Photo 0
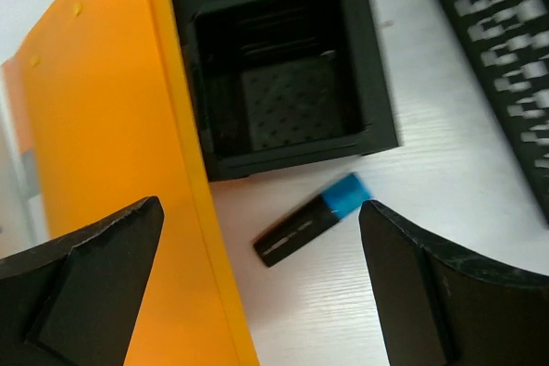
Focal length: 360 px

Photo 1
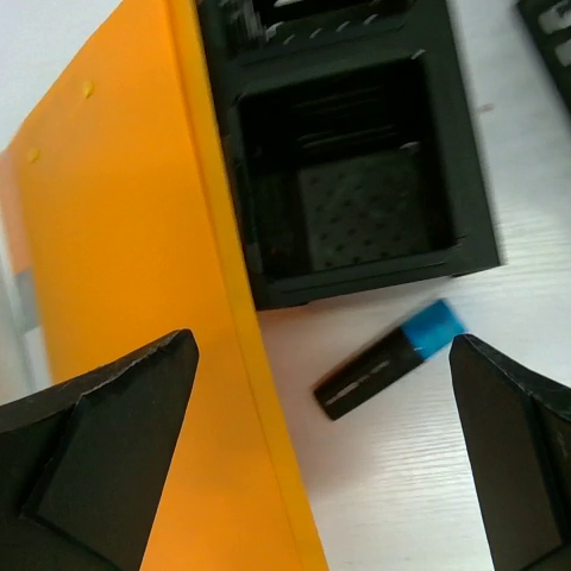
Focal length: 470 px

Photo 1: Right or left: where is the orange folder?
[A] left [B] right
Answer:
[A] left
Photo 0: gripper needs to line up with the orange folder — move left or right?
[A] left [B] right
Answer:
[A] left
